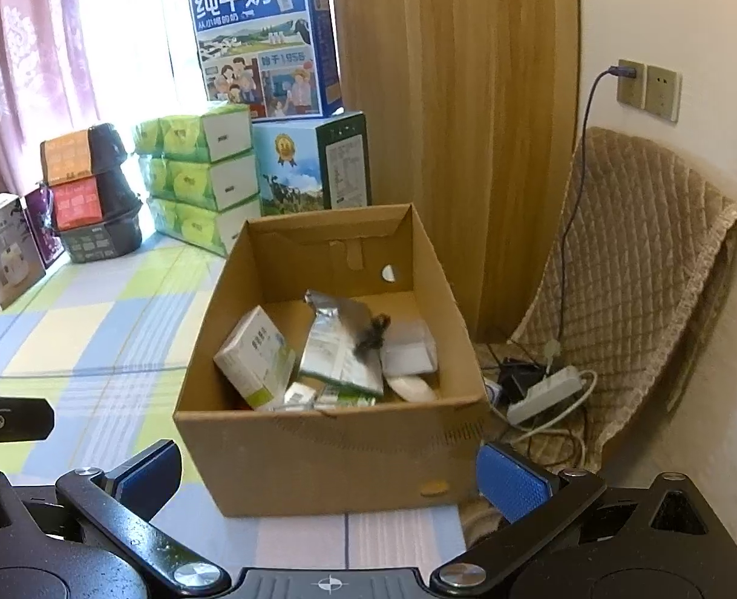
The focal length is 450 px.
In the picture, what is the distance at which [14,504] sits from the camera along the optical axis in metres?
0.056

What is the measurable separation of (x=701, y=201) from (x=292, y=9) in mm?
662

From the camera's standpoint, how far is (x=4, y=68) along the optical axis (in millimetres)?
1187

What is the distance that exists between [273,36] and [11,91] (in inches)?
57.40

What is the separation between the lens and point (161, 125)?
26.86 inches

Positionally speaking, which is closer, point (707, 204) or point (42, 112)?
point (707, 204)

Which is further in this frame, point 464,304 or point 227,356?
point 464,304

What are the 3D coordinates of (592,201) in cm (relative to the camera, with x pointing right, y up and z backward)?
(42.6, 19.0, -77.3)

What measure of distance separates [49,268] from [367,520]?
83.7 centimetres

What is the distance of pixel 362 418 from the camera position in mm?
283

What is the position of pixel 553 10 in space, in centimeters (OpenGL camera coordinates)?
(38.8, 59.4, -73.4)

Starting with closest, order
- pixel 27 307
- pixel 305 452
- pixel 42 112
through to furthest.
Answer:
pixel 305 452 < pixel 27 307 < pixel 42 112

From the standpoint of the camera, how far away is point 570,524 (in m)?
0.067

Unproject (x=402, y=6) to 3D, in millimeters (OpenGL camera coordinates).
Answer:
(74, 544, -713)

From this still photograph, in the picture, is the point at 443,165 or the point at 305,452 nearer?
the point at 305,452

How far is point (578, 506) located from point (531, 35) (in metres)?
0.945

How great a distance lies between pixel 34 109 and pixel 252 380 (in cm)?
176.0

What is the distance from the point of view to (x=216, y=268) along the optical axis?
72.4 cm

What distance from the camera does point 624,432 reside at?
2.187 ft

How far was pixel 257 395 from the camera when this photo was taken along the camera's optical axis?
391mm

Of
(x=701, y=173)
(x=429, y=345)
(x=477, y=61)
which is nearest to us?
(x=429, y=345)

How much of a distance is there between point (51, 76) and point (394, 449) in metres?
1.871

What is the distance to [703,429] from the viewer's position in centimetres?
57.5
